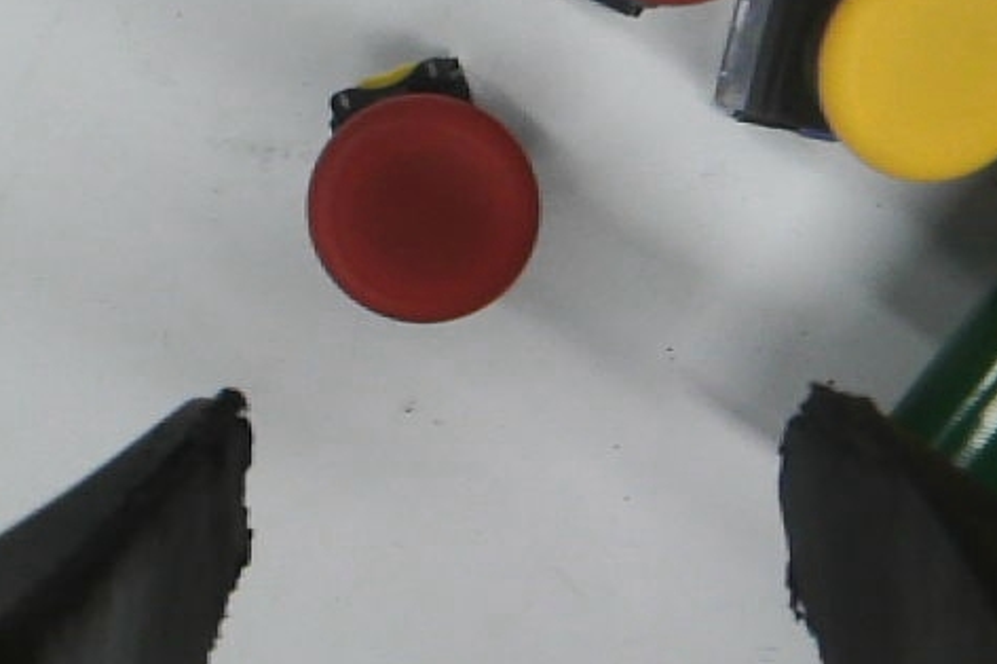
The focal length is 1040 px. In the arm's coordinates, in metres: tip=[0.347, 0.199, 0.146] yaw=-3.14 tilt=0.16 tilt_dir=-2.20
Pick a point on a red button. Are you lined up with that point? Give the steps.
Red button: pixel (425, 195)
Spot straight below the gripper: (457, 235)
Gap right in the image ≈ -0.010 m
Gap up in the image ≈ 0.025 m
Image right, in the arm's axes = (cos(yaw), sin(yaw)) = (cos(-3.14), sin(-3.14)) = (-1.000, -0.002)
Image up, in the arm's axes = (-sin(yaw), cos(yaw)) = (0.002, -1.000)
Move = gap right * image right + gap up * image up = -0.010 * (-1.000, -0.002) + 0.025 * (0.002, -1.000) = (0.010, -0.025) m
Target = tip + move = (0.347, 0.199) + (0.010, -0.025) = (0.357, 0.174) m
Distance to move = sqrt(0.010^2 + (-0.025)^2) = 0.027 m
Lined up (within 0.02 m)? 0.027 >= 0.02, so no
